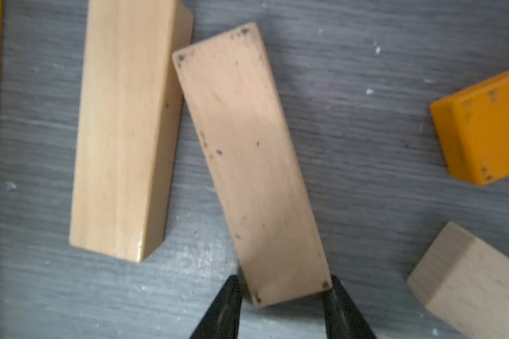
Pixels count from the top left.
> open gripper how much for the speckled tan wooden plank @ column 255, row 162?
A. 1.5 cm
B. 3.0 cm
B. 3.0 cm
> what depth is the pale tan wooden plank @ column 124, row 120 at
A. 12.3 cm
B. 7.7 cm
B. 7.7 cm
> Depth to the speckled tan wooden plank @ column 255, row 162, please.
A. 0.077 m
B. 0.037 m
A. 0.077 m
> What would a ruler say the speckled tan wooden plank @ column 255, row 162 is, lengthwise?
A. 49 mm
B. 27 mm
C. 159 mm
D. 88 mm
D. 88 mm
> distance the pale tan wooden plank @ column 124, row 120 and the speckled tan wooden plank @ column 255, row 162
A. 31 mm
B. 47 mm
B. 47 mm
